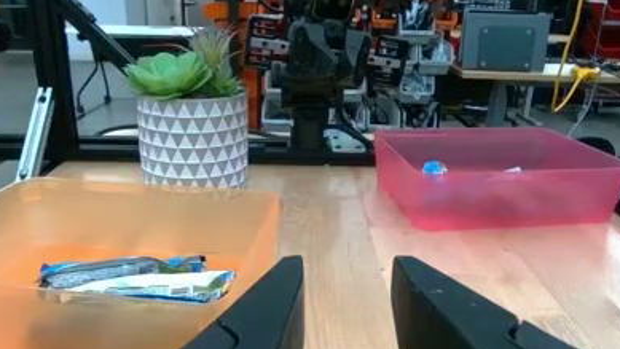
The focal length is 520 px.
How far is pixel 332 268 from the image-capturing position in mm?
484

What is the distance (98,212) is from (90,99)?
4650 mm

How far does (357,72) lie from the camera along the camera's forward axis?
22.47 inches

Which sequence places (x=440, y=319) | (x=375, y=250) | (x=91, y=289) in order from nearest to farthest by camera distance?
(x=440, y=319), (x=91, y=289), (x=375, y=250)

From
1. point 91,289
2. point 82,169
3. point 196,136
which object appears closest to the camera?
point 91,289

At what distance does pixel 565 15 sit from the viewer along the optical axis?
451.4 centimetres

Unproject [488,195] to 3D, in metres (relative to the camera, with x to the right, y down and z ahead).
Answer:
(0.192, 0.023, 0.559)

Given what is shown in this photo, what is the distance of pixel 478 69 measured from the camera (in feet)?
8.111

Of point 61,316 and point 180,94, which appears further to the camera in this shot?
point 180,94

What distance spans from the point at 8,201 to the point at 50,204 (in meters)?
0.037

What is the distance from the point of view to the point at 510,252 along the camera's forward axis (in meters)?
0.523

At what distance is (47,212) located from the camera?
1.645 feet

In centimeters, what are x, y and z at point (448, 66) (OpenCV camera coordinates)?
(65.7, -51.4, 248.0)

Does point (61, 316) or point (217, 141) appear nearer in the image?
point (61, 316)

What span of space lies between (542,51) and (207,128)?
229.0 centimetres

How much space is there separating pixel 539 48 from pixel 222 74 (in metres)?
2.234

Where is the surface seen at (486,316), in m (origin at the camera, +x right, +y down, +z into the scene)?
(0.026, 0.021, 0.076)

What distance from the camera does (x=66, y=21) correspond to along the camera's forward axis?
741 millimetres

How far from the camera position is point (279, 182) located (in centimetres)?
70.9

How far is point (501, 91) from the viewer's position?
9.153 feet

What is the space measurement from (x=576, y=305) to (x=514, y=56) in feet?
7.388

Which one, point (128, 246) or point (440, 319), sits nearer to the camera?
point (440, 319)

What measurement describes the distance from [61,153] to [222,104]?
0.329 metres
